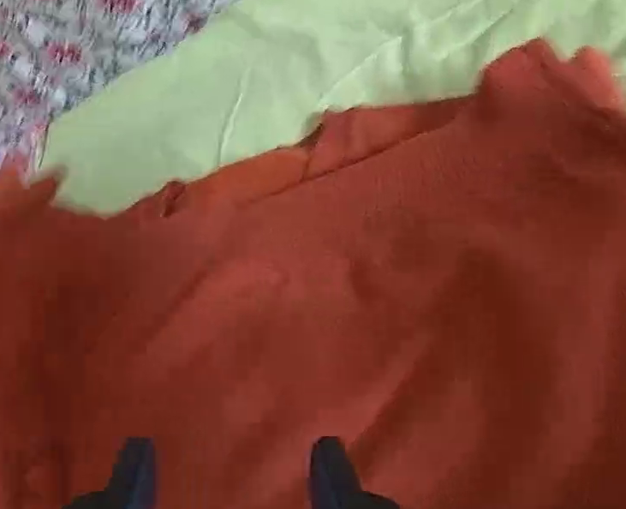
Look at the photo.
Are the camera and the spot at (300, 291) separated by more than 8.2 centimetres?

Yes.

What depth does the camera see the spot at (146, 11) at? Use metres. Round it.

0.49 metres.

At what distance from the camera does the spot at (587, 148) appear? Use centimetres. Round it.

19 centimetres.

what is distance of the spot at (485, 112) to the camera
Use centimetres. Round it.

23 centimetres.

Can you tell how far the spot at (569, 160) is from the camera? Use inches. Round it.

8 inches.

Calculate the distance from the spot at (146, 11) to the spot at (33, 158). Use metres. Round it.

0.28 metres.

